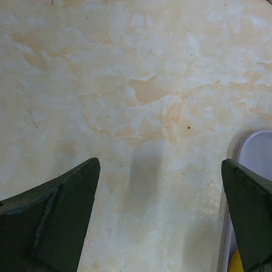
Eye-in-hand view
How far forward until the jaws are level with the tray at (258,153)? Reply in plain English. About 5.7cm, forward only.
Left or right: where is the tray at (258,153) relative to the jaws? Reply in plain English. Looks like right.
